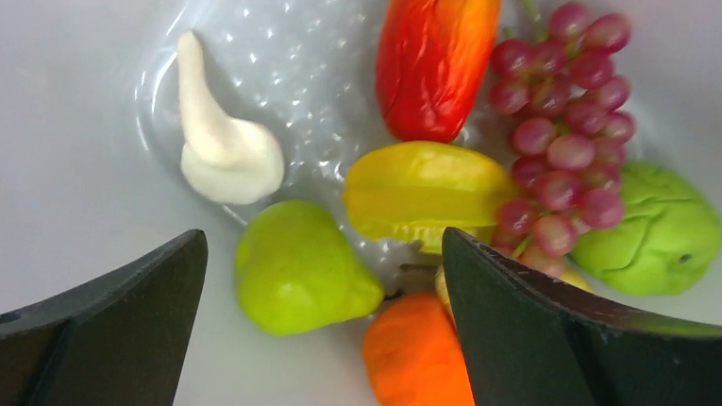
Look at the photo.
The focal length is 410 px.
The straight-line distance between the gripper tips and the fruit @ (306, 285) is 6.4 cm.
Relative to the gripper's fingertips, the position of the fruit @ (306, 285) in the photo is lower.
